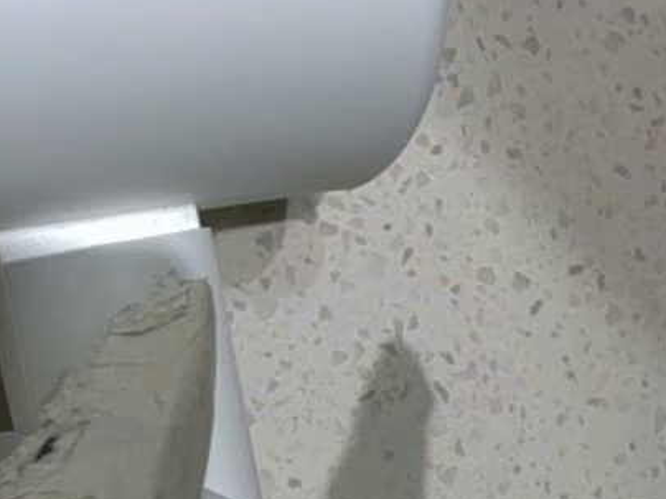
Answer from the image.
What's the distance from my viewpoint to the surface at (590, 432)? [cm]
Roughly 23.5 centimetres.
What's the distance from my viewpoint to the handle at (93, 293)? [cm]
Roughly 15.0 centimetres.
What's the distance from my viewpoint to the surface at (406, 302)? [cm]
Roughly 22.0 centimetres.
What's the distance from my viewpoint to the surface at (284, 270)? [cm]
Roughly 21.0 centimetres.
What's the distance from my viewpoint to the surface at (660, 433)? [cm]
Roughly 24.3 centimetres.
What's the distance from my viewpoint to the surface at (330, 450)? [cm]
Roughly 20.8 centimetres.
